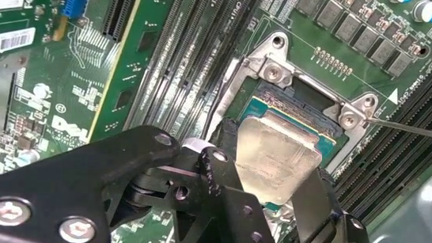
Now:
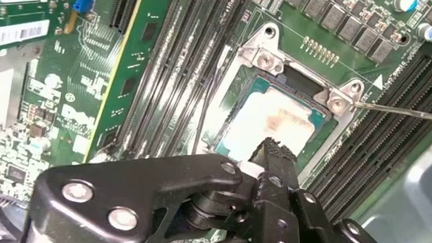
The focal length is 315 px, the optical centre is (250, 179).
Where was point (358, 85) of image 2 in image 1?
[371, 99]
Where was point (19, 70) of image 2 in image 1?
[5, 79]
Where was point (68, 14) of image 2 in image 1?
[57, 20]
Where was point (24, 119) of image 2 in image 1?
[12, 131]
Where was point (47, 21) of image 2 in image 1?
[33, 29]
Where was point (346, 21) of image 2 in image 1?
[361, 32]
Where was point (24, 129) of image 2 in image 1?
[11, 141]
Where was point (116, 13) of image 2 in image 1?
[110, 19]
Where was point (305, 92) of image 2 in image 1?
[314, 106]
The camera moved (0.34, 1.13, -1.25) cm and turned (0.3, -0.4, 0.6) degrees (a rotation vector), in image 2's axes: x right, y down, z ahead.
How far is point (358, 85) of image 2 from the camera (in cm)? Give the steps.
Match in image 1: (371, 99)
Lens distortion: small
Without the rotation = (371, 99) rotated by (-0.3, 0.4, -0.6) degrees = (373, 99)
Disparity in x = 373 - 358 = 15 px
Pixels from centre = 373 - 250 = 123 px
Depth = (focal length * move right - pixels from centre * move ahead) / disparity = (315 * 0.34 - 123 * (-1.25)) / 15 = (107.1 - (-153.75)) / 15 = 260.85 / 15 = 17.4 cm
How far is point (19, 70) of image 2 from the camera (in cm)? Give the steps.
Match in image 1: (5, 79)
Lens distortion: too large to triangulate
Depth by eye ≈ 16.8 cm
